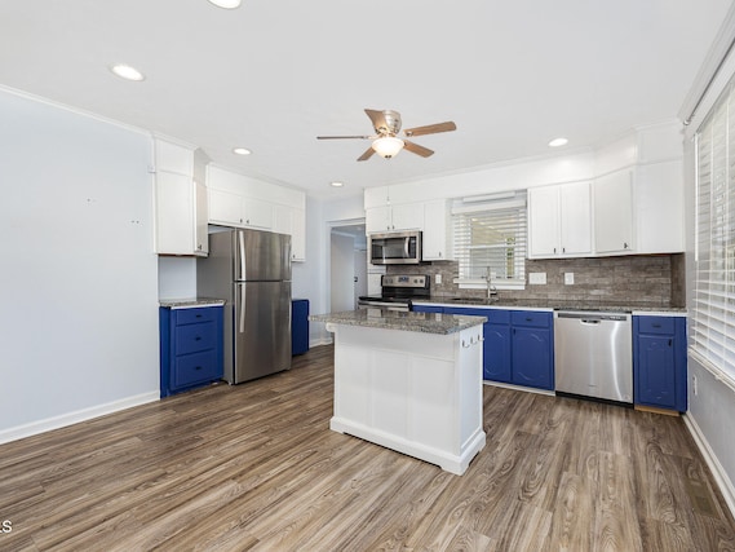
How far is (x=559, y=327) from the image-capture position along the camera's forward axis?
3259 millimetres

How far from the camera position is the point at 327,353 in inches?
208

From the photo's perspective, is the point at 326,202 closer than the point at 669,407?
No

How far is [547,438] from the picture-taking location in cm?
247

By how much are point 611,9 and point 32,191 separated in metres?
3.94

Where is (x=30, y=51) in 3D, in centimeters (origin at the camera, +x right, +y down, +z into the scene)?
(-200, -134, 214)

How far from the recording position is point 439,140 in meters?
3.28

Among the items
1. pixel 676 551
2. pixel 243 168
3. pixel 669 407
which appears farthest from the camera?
pixel 243 168

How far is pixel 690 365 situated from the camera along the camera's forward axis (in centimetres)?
259

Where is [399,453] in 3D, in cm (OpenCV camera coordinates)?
(22, 120, 233)

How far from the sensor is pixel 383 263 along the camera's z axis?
15.9 feet

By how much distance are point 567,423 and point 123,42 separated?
3984 mm

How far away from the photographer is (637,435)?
2.47 metres

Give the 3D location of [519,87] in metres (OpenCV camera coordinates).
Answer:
(1.07, -1.32, 2.36)

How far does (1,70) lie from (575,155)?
15.4 feet

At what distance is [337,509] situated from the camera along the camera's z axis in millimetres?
1787

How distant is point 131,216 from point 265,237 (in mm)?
1286

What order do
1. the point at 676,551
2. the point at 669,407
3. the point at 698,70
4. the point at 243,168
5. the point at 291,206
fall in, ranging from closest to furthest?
1. the point at 676,551
2. the point at 698,70
3. the point at 669,407
4. the point at 243,168
5. the point at 291,206

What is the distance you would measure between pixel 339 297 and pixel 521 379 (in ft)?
12.9

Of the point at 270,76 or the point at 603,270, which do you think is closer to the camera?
the point at 270,76

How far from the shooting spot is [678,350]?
107 inches

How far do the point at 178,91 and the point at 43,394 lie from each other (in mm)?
2511
